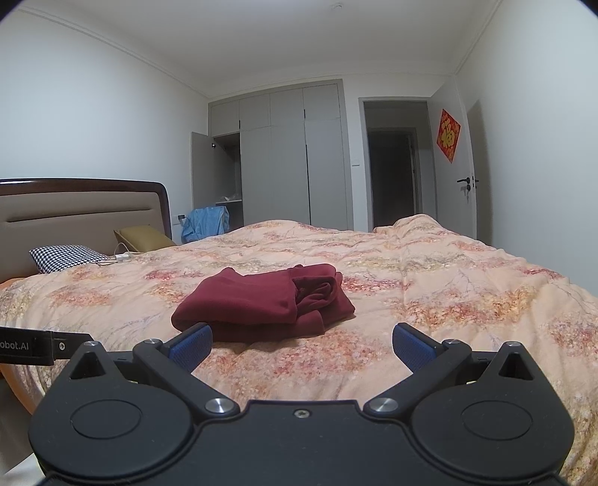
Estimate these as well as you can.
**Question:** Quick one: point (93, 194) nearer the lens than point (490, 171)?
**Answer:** yes

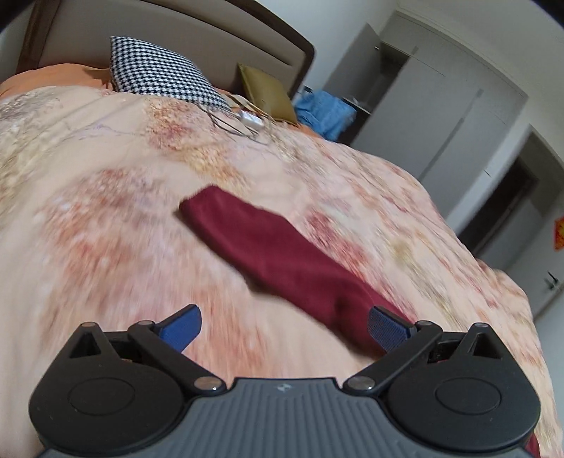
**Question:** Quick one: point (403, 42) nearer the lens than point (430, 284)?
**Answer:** no

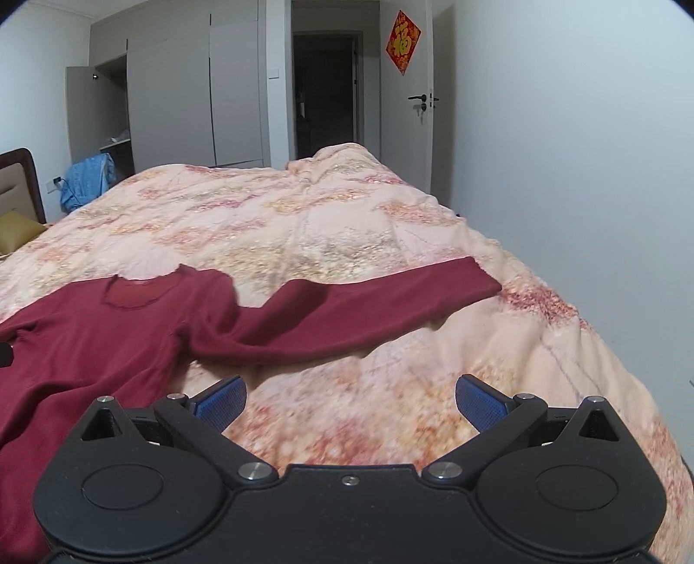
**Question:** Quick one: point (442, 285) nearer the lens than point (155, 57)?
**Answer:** yes

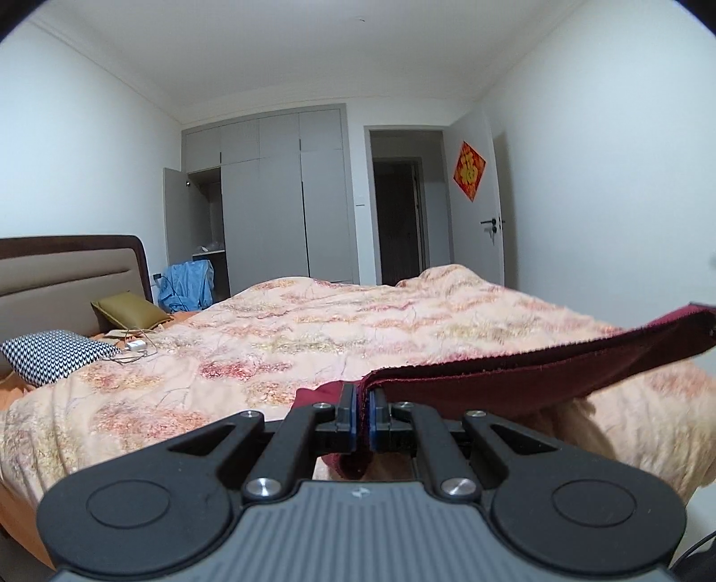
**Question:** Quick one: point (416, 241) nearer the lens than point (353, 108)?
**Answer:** no

